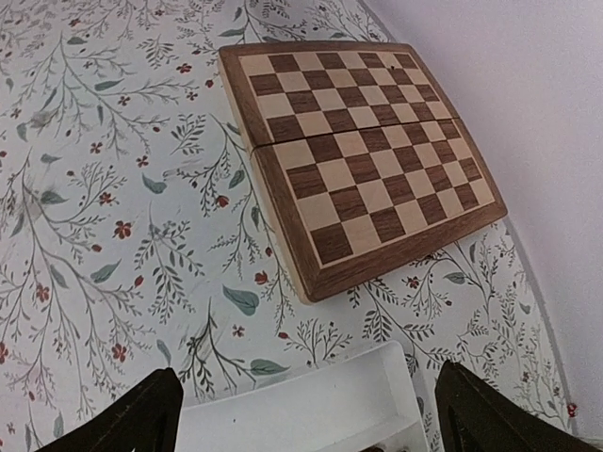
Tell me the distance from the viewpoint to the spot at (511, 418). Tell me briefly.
Somewhere near 5.6 centimetres.

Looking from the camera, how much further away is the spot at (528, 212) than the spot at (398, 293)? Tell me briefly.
By about 7.8 centimetres.

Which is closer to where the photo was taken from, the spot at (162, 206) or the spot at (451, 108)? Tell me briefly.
Should be the spot at (162, 206).

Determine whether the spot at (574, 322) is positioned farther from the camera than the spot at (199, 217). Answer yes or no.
Yes.

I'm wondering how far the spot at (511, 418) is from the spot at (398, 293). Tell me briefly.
24.9 centimetres

